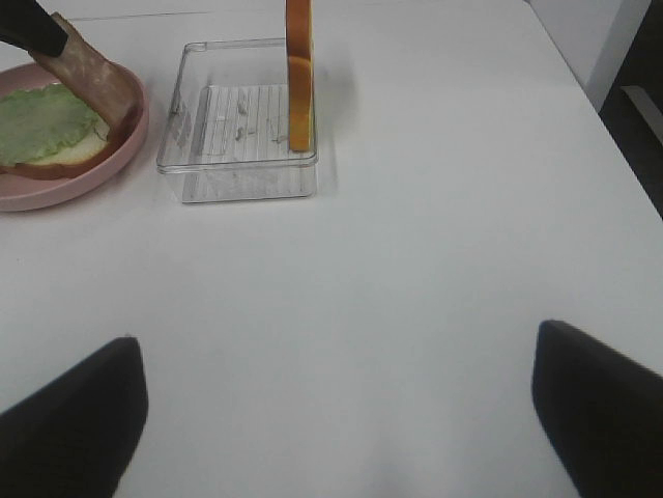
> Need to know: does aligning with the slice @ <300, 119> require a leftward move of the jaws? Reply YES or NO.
YES
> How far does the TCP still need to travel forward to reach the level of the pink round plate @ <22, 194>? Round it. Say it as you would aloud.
Thirty-two centimetres
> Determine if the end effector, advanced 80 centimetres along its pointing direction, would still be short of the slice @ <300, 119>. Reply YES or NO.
NO
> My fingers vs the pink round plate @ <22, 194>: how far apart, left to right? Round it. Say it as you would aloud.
Twenty-five centimetres to the left
